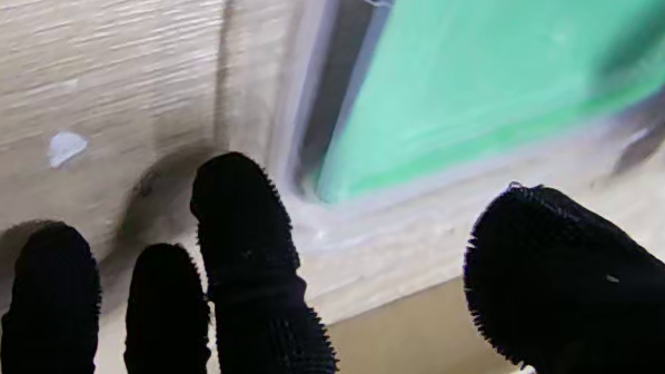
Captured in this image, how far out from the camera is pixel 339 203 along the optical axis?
180mm

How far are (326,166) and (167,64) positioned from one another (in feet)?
0.202

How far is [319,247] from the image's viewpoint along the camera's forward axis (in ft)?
0.631

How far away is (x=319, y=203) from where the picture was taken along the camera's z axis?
0.175 metres

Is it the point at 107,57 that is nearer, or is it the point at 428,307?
the point at 107,57

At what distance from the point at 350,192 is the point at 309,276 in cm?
3.8

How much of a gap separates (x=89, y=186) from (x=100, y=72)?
2.9 cm

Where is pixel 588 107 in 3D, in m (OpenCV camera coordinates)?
(0.081, -0.026, 0.217)

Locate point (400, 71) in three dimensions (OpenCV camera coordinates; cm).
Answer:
(1.5, -2.8, 15.2)

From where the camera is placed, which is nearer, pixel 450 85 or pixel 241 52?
pixel 241 52

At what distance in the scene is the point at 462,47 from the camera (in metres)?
0.158

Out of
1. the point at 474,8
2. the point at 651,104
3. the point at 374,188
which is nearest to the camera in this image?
the point at 474,8

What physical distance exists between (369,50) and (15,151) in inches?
3.13

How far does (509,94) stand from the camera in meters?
0.185

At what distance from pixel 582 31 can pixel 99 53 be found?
135 millimetres

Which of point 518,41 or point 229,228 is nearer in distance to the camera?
point 229,228

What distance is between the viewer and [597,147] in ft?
0.799

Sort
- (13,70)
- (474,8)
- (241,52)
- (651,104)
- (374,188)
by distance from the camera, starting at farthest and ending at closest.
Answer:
(651,104) > (374,188) > (474,8) > (241,52) > (13,70)

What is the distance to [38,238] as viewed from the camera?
0.389 feet

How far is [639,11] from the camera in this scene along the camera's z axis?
0.625 ft

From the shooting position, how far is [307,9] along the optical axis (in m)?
0.122

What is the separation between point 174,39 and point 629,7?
13.5 centimetres

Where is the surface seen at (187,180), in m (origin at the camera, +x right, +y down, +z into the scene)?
(-0.034, -0.001, 0.139)
